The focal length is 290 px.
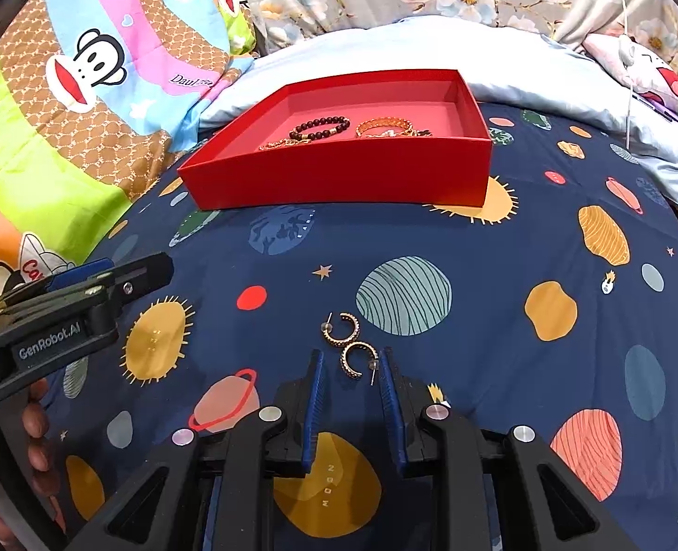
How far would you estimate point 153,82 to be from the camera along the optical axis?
16.58 inches

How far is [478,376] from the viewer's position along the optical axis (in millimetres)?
109

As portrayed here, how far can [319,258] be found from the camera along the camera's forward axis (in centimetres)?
17.4

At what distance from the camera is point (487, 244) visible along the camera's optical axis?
0.500ft

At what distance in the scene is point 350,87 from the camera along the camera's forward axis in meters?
0.329

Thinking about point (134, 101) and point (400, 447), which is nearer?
point (400, 447)

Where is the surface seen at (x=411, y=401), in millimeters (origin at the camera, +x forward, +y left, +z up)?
(83, -23, -39)

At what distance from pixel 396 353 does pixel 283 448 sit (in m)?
0.076

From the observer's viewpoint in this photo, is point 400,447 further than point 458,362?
No

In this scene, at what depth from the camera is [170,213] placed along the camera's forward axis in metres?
0.268

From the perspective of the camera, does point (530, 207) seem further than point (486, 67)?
No

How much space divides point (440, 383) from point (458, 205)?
11.7 centimetres

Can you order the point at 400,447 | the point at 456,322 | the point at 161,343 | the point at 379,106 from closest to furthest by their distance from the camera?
the point at 400,447 → the point at 456,322 → the point at 161,343 → the point at 379,106

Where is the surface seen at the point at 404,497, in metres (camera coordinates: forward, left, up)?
(0.085, -0.025, -0.085)

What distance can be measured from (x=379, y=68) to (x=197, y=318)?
16.92 inches

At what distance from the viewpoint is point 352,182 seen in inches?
7.24

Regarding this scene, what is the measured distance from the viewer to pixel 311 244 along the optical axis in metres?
0.183

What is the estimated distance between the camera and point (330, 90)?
33.9 cm

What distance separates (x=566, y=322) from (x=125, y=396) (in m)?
0.260

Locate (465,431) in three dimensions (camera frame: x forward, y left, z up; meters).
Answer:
(0.064, -0.034, -0.042)

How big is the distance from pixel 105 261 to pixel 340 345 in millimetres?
180

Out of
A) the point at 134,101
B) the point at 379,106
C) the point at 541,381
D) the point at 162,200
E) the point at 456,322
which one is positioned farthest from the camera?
the point at 134,101

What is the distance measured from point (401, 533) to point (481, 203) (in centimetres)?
18.6
